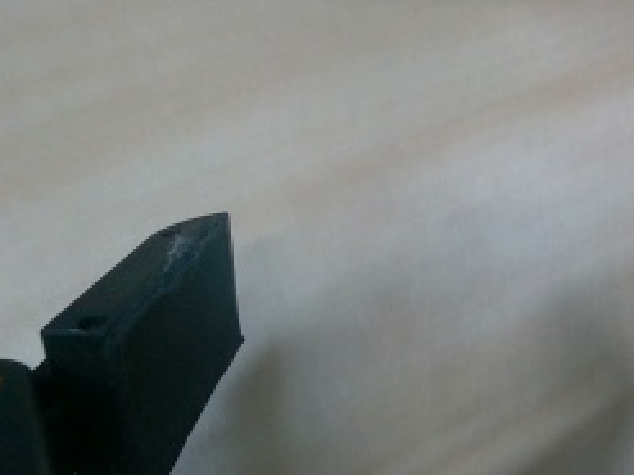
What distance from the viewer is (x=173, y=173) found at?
0.441 feet

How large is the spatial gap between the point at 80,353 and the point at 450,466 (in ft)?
0.207

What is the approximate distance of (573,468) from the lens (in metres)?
0.093

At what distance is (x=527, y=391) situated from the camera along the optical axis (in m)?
0.101

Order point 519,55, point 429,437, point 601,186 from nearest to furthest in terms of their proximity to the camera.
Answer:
point 429,437 < point 601,186 < point 519,55

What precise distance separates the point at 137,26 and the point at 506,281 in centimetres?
12.2

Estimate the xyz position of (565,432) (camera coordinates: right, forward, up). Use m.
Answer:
(0.045, 0.096, -0.036)

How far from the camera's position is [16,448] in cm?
6.0

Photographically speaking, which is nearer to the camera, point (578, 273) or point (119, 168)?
point (578, 273)

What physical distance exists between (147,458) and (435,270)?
0.212 ft

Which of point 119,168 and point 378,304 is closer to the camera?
point 378,304

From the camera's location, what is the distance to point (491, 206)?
121mm

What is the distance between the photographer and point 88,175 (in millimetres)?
137

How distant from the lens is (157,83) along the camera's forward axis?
150 millimetres

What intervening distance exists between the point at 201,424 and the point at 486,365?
0.054 meters

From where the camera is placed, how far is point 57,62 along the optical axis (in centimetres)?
15.7

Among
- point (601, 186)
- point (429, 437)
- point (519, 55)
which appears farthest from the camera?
point (519, 55)

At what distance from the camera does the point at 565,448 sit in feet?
0.311

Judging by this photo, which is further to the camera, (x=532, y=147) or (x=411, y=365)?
(x=532, y=147)

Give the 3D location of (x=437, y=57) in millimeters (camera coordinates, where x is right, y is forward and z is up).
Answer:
(33, 146, 48)

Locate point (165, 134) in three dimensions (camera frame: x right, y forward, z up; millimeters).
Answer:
(-36, 141, 25)

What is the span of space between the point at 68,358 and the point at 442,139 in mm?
94

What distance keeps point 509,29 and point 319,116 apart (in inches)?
2.40
